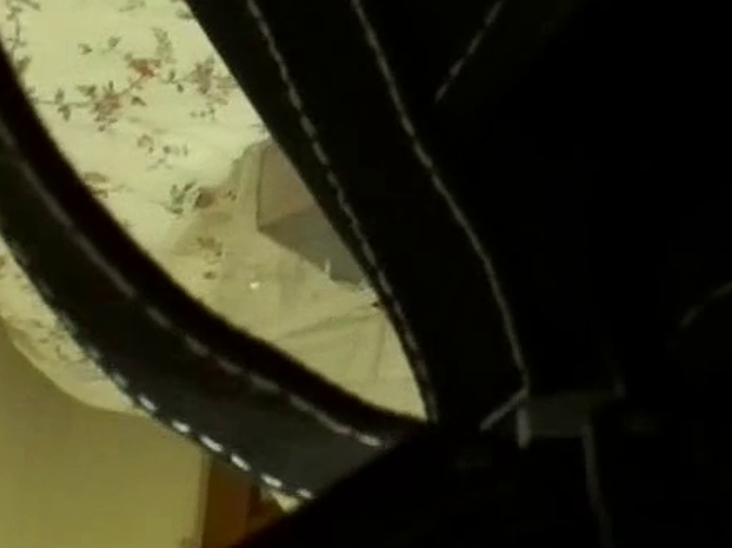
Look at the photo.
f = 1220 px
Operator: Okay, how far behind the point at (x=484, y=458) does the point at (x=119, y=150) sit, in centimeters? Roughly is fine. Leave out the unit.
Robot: 91
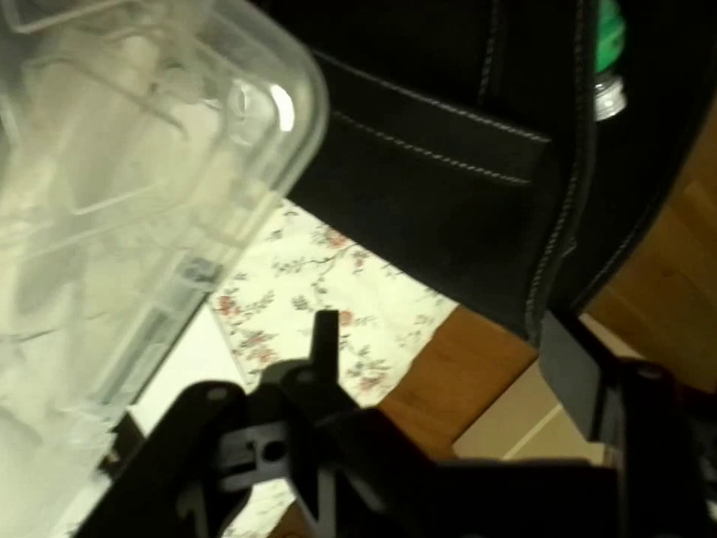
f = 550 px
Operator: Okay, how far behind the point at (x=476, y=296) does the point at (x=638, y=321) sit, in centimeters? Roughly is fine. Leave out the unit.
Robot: 194
